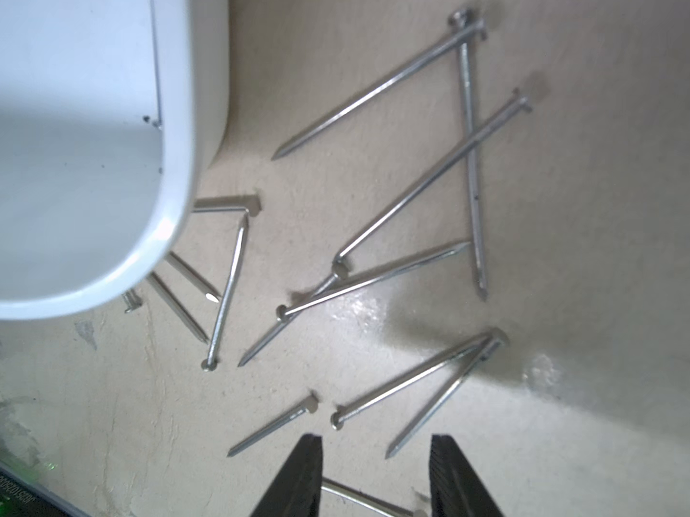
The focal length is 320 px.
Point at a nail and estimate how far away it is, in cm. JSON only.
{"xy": [444, 45], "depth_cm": 8.9}
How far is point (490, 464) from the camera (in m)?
0.12
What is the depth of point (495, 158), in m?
0.09
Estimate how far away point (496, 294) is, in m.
0.10
